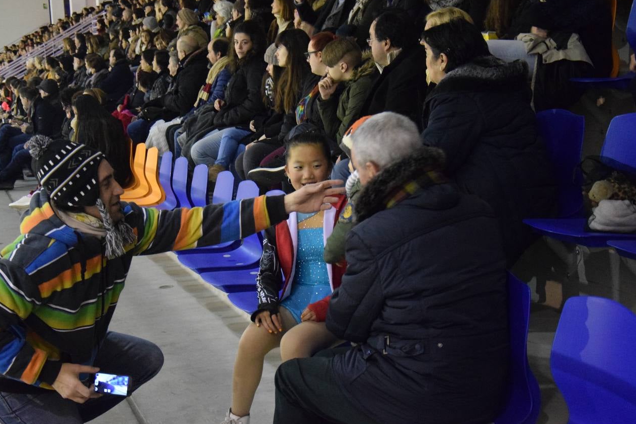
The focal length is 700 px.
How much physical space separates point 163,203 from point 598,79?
3282mm

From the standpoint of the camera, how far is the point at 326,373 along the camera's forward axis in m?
1.81

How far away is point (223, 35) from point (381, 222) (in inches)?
221

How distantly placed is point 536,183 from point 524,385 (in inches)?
42.5

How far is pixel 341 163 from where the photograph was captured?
3.19m

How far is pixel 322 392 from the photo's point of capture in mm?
1788

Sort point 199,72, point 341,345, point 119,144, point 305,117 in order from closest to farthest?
point 341,345 → point 305,117 → point 119,144 → point 199,72

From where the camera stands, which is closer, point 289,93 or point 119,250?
point 119,250

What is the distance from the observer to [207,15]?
29.9ft

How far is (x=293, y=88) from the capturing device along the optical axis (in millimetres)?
4853

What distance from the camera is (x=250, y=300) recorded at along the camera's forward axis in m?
2.90

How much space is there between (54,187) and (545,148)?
5.97ft

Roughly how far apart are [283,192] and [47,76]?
10.5m

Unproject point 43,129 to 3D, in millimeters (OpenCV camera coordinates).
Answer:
(-3528, -1062, 9031)

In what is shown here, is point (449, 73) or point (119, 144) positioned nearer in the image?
point (449, 73)

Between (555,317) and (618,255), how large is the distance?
0.37 m

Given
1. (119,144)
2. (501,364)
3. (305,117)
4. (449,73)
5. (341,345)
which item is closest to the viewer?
(501,364)

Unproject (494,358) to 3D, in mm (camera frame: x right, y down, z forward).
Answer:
(431, 359, 1710)

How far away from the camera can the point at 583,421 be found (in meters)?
1.70

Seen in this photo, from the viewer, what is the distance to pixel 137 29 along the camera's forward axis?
11.4 meters

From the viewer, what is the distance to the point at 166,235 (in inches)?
86.3

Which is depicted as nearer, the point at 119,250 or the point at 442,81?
the point at 119,250

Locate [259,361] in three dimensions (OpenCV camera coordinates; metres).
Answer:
(-0.20, 0.50, 2.34)
